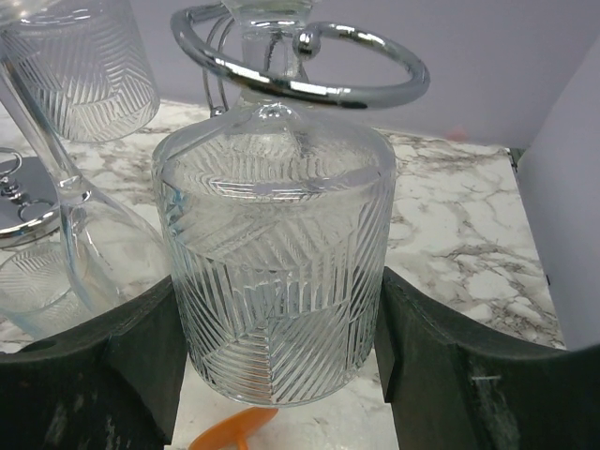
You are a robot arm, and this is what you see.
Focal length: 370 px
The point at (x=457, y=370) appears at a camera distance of seventy-one millimetres.
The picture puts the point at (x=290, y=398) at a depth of one hundred nine millimetres.
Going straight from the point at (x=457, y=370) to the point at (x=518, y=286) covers four hundred twenty-six millimetres.
